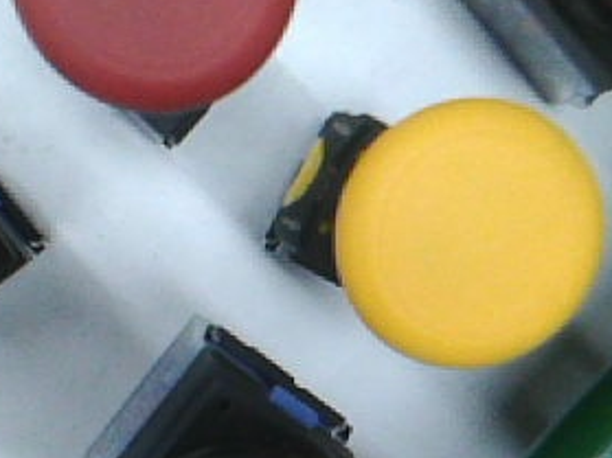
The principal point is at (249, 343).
Query: Give three numbers, x, y, z, in cm: the position of the yellow button relative to the camera, with axes x right, y down, z forward.
Result: 3.1, -1.7, 14.9
